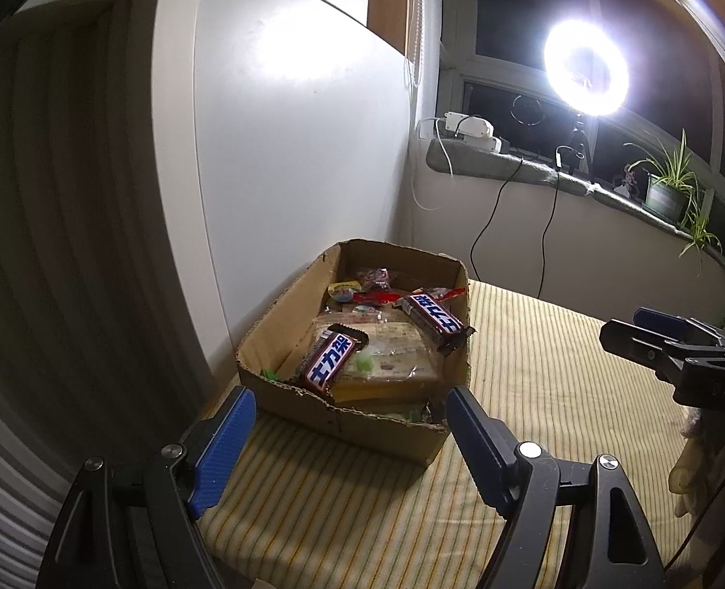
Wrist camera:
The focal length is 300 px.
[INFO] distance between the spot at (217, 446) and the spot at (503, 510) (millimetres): 82
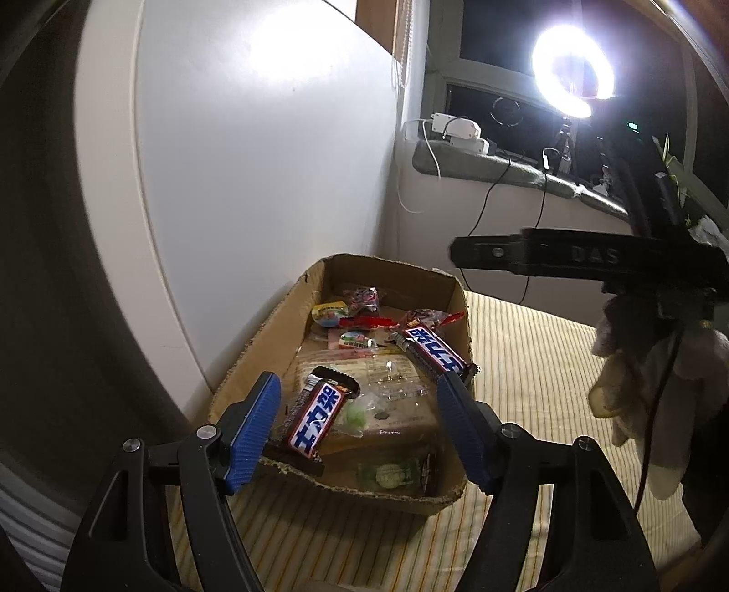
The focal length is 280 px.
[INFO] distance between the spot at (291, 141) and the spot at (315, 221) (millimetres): 122
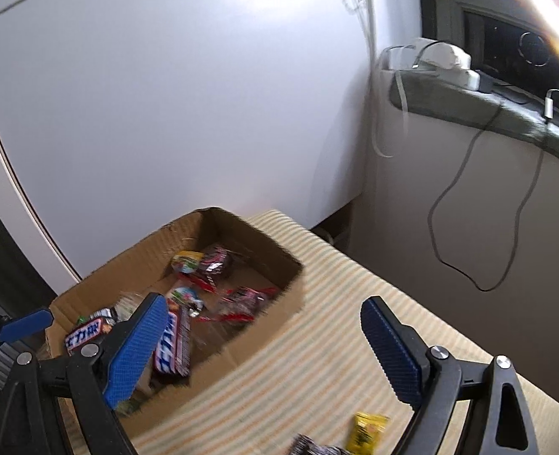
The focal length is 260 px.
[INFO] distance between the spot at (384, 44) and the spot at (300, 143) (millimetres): 314
